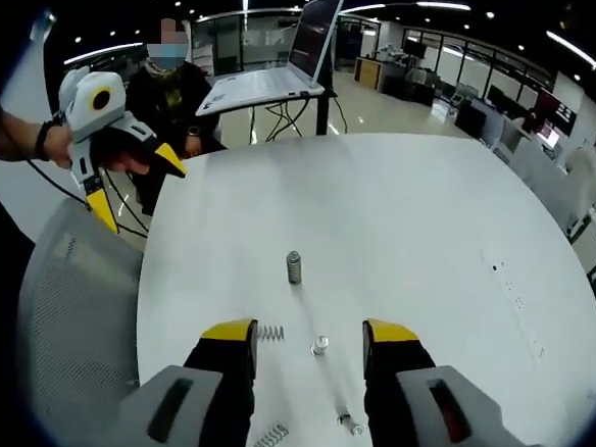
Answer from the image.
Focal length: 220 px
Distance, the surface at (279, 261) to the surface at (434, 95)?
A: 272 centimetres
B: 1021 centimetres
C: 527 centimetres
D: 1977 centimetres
C

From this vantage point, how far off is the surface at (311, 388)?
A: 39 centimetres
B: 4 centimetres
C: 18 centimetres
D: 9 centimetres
C

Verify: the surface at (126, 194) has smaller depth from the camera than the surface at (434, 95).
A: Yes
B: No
A

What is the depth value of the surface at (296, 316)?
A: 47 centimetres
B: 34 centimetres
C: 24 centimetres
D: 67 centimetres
C

